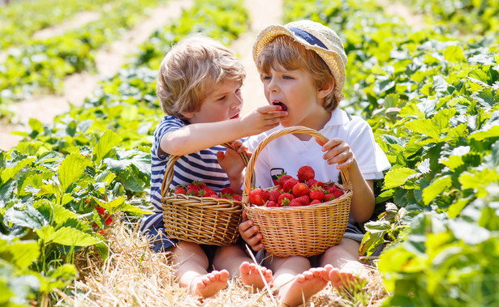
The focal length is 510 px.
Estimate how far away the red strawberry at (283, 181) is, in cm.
280.3
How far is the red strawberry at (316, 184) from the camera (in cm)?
270.1
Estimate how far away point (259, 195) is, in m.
2.68
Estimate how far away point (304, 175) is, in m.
2.79
